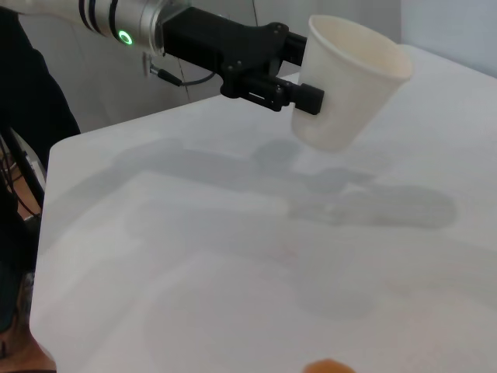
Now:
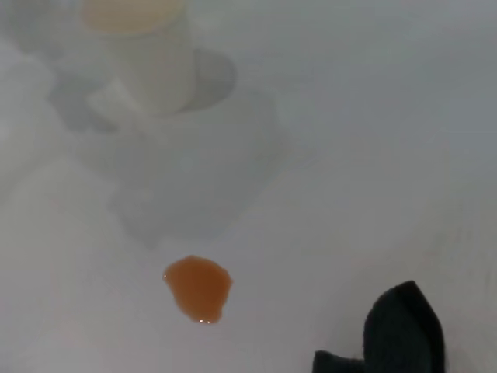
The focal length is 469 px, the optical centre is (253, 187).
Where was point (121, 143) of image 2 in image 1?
[268, 258]
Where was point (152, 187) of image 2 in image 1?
[292, 296]
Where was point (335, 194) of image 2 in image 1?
[467, 327]
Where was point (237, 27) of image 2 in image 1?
[374, 179]
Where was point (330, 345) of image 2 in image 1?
out of view
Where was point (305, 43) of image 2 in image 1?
[437, 196]
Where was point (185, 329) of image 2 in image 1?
out of view
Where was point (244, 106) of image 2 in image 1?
[378, 241]
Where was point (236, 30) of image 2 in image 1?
[373, 182]
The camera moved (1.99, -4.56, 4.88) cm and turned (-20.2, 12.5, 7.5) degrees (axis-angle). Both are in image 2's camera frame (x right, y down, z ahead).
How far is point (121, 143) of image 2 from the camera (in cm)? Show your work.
Same point in image 1: (268, 258)
Lens distortion: small
Corrected for the turn = (268, 258) rotated by (20.2, -12.5, -7.5) degrees = (162, 95)
Shift in y = 95 - 143 = -48 px
Pixels from centre = 95 - 187 = -92 px
Depth = (focal length × move down - pixels from centre × move ahead) / shift = (469 × (-4.56) - (-92) × 4.88) / (-48) = (-2138.64 - (-448.96)) / (-48) = -1689.68 / (-48) = 35.2 cm
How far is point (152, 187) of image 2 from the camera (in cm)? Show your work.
Same point in image 1: (292, 296)
Lens distortion: small
Corrected for the turn = (292, 296) rotated by (20.2, -12.5, -7.5) degrees = (192, 129)
Shift in y = 129 - 187 = -58 px
Pixels from centre = 129 - 187 = -58 px
Depth = (focal length × move down - pixels from centre × move ahead) / shift = (469 × (-4.56) - (-58) × 4.88) / (-58) = (-2138.64 - (-283.04)) / (-58) = -1855.6 / (-58) = 32.0 cm
